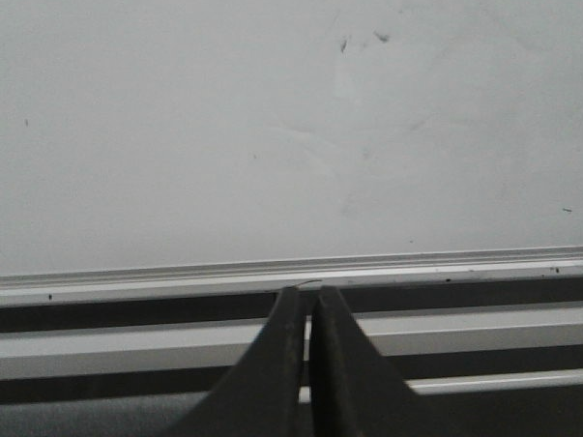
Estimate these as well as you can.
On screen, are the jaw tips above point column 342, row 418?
Yes.

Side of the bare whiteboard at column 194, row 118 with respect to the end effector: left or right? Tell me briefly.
Going by the photo, left.

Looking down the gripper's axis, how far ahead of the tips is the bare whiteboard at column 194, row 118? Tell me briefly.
Estimated 12.3 centimetres.

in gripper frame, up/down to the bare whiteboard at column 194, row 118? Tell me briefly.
Around 2.3 centimetres up, I think.

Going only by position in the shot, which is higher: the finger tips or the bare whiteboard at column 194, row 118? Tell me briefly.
In the shot, the bare whiteboard at column 194, row 118 appears higher than the finger tips.

